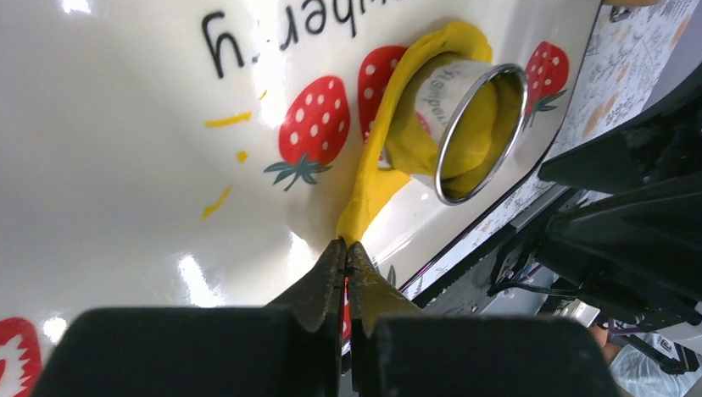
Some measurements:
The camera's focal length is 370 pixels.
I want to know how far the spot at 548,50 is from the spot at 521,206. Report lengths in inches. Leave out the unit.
6.6
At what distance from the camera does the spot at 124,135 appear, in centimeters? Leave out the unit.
9.0
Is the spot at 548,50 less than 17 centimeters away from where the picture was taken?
no
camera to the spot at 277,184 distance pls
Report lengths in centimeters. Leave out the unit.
13.2
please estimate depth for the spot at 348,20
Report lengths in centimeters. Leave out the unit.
11.9
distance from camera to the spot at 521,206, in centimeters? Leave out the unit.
35.6
